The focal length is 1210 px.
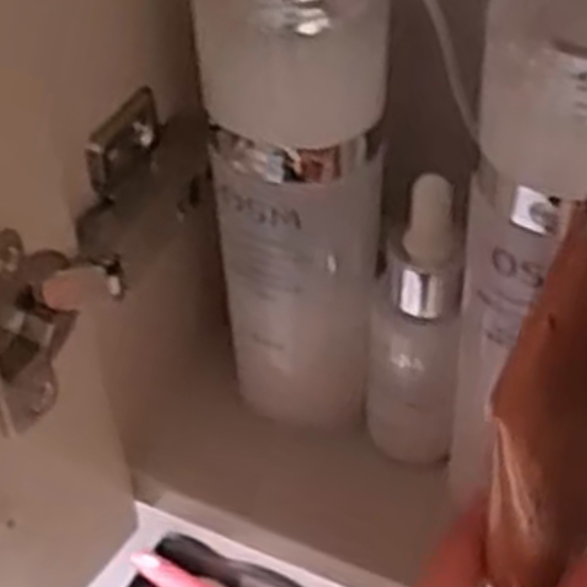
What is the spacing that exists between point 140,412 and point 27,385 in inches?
3.12

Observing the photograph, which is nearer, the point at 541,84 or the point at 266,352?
the point at 541,84

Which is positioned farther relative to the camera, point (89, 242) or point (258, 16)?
point (89, 242)

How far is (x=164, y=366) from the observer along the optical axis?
1.304 ft

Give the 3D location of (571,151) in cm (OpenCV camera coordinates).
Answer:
(6.5, -3.3, 28.2)

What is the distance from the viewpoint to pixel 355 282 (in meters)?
0.363

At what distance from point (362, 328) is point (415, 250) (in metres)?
0.038

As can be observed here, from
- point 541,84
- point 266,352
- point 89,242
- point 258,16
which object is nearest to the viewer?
point 541,84

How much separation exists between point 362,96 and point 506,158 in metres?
0.047

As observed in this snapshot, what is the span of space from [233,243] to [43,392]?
0.230 feet

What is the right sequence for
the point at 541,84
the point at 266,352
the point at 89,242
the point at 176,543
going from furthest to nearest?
the point at 176,543, the point at 266,352, the point at 89,242, the point at 541,84

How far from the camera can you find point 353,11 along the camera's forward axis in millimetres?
308

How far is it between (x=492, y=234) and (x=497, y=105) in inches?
1.38

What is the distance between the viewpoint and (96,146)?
0.334m

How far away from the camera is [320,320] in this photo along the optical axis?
1.224ft

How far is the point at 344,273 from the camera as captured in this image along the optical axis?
36.2 centimetres

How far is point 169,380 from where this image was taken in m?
0.400

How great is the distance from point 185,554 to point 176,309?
0.892 ft

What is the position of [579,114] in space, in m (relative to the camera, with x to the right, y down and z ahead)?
(0.065, -0.041, 0.276)

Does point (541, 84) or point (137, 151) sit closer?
point (541, 84)

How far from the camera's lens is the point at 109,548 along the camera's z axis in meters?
0.397

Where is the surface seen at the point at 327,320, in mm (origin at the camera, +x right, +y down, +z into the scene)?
(10, 8, 373)

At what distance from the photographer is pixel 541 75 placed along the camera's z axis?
0.901 ft
